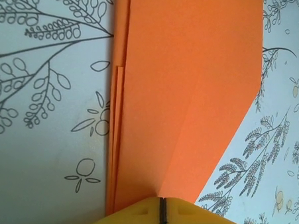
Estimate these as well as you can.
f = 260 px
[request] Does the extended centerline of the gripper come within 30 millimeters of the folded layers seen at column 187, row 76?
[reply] No.
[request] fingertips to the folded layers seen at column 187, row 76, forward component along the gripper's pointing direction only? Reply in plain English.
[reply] The folded layers seen at column 187, row 76 lies ahead of the gripper tips, along the gripper axis, by 1.1 inches.
